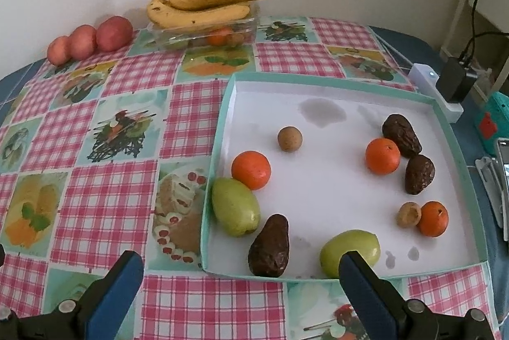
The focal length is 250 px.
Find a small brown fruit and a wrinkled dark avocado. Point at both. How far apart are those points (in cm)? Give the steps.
Small brown fruit: pixel (289, 139), depth ≈ 24.0 cm
Wrinkled dark avocado: pixel (268, 250), depth ≈ 18.2 cm
Gap across the image ≈ 9.6 cm
Depth gap = 24.0 − 18.2 = 5.8 cm
Distance = √(gap across the image² + depth gap²) = √(9.6² + 5.8²) = 11.2 cm
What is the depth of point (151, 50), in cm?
39.6
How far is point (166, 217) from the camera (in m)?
0.232
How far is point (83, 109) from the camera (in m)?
0.322
